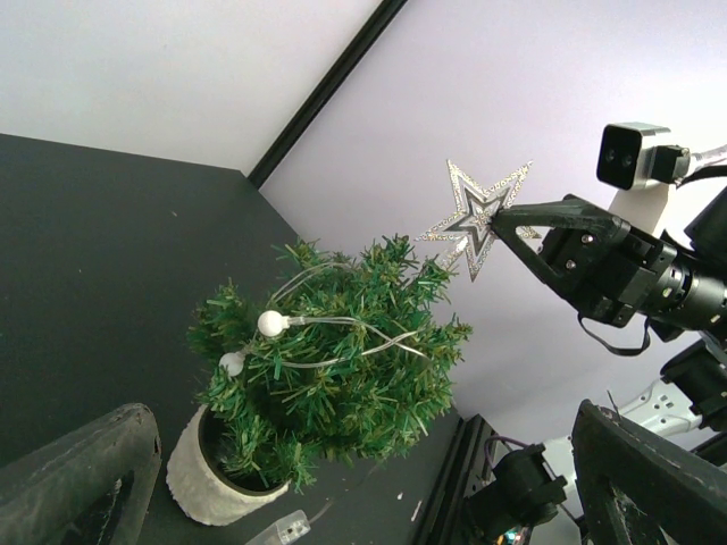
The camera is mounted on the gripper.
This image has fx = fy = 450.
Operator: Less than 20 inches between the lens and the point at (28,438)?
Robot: Yes.
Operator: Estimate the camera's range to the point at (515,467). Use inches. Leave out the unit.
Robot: 23.5
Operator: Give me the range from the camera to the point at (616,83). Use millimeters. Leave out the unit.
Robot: 780
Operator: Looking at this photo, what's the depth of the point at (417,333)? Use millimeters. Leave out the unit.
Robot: 308
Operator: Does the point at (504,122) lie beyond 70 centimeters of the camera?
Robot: Yes.
